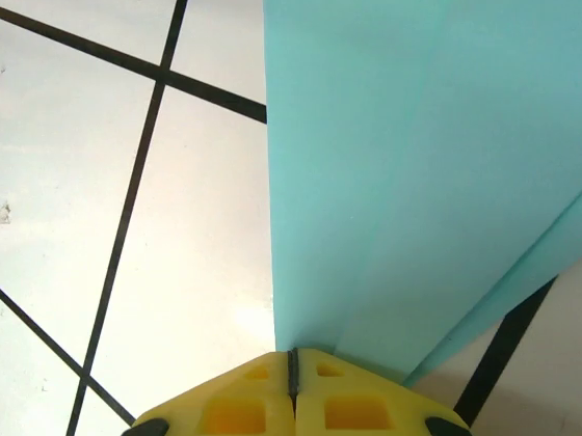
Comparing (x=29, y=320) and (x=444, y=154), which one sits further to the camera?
(x=29, y=320)

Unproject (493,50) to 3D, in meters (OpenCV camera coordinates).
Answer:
(0.034, -0.028, 0.069)

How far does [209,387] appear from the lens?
7.3cm

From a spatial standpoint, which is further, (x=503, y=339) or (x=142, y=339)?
(x=142, y=339)

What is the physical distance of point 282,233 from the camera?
0.093 m

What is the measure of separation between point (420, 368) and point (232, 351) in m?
0.047

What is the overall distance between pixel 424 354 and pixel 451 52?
0.183 feet

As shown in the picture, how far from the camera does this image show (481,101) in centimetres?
7.1

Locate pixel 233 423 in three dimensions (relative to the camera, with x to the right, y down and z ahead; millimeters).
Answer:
(-10, 36, 71)

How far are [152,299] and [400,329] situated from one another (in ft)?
0.235

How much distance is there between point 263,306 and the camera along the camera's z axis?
9.9 cm

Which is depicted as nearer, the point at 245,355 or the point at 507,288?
the point at 507,288

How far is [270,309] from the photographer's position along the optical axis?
0.321 ft

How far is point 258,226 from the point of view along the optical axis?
0.098 meters

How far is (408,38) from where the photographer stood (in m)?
0.077

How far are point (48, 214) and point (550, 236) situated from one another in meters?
0.145

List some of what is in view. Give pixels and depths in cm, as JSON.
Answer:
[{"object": "paper", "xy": [422, 158], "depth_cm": 7.6}]

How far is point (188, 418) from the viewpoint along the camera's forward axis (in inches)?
2.48
